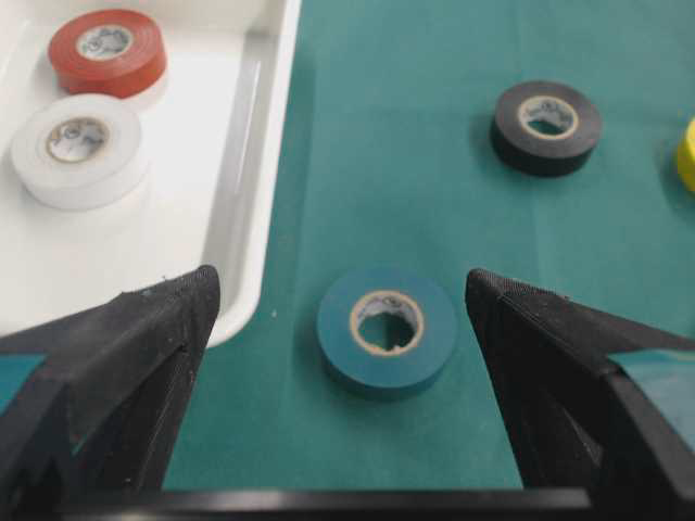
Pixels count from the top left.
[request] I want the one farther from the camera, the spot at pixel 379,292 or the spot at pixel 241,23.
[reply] The spot at pixel 241,23
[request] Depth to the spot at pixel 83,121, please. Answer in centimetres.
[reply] About 42.9 cm
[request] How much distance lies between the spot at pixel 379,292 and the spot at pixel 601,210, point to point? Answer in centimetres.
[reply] About 15.5 cm
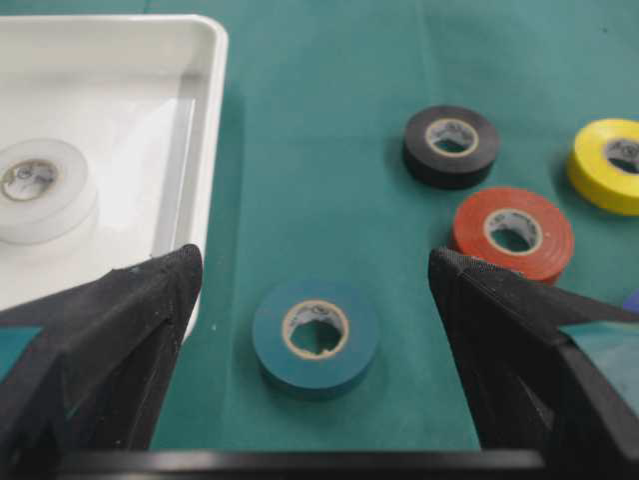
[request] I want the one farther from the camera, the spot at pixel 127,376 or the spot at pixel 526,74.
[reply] The spot at pixel 526,74
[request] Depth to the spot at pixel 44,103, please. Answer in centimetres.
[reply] About 48.8 cm
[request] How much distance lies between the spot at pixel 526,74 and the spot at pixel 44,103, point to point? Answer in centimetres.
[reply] About 38.3 cm
